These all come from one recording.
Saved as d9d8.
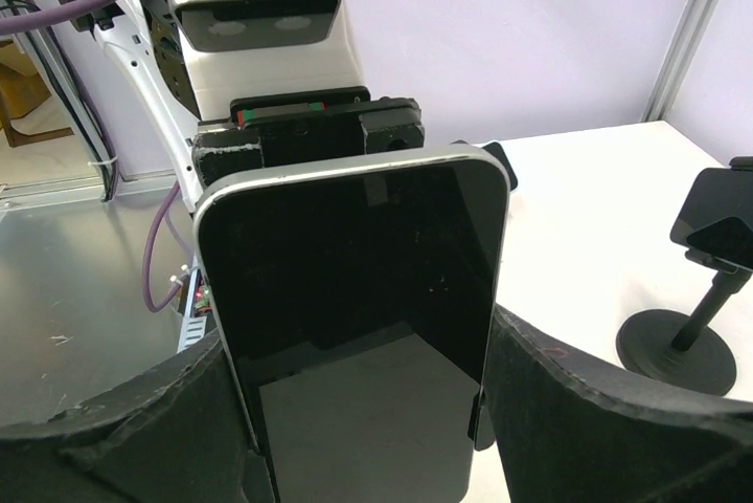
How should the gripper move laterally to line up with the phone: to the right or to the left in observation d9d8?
right
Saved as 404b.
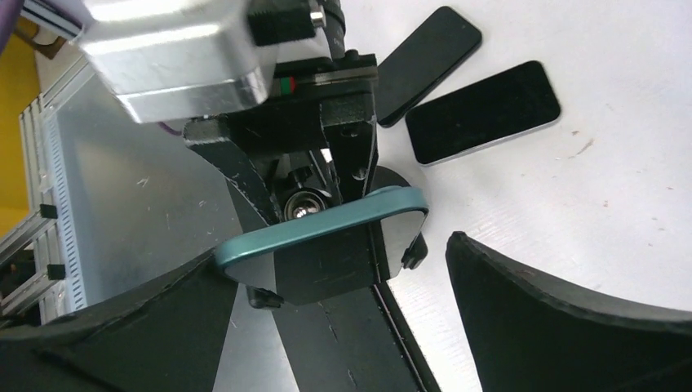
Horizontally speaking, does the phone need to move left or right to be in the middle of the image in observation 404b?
left
